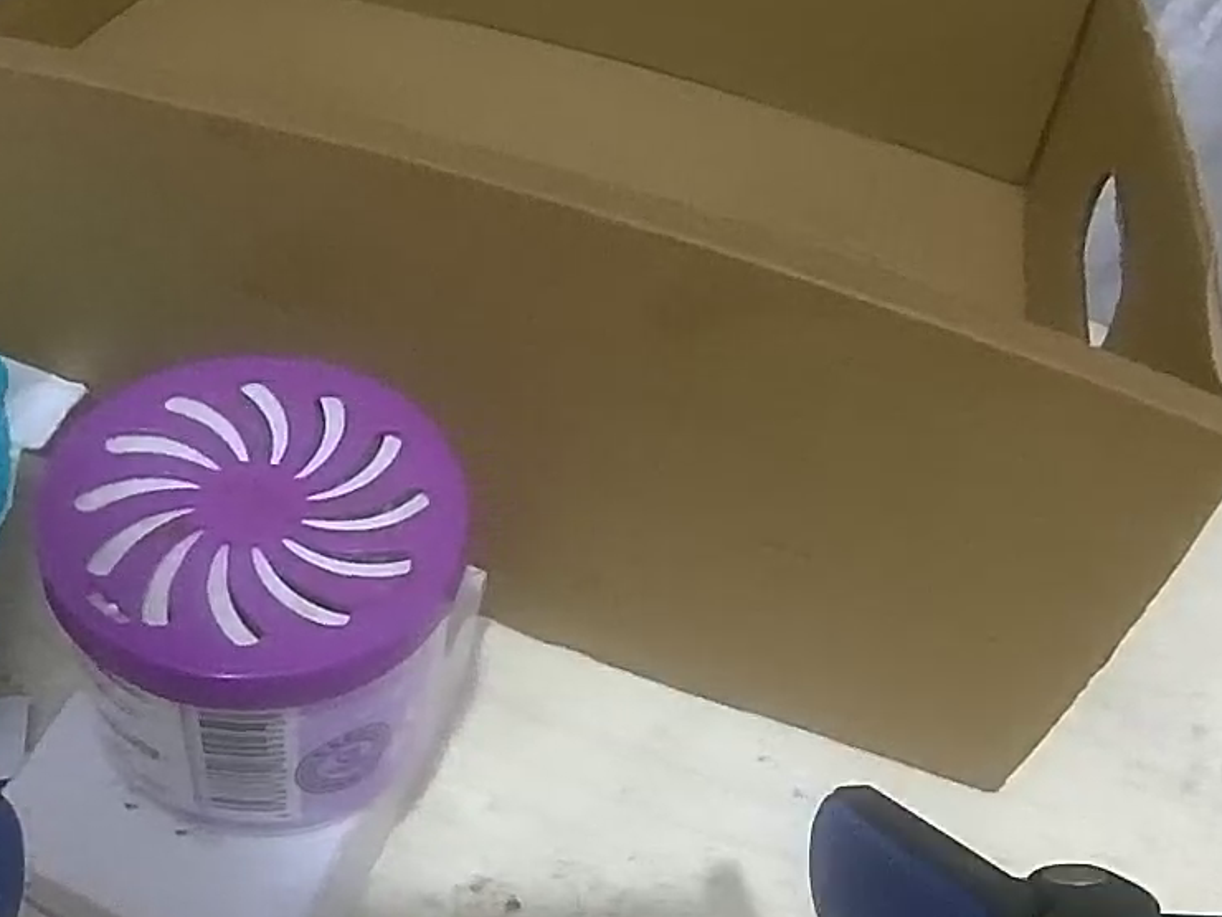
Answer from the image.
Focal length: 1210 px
Which way must the camera pan, left or right, for the purple jar at (251, 529) to arrive at the middle of the frame? left
Which way does the purple jar at (251, 529) travel if it's shoved inward, toward the photo's middle, right or left? right
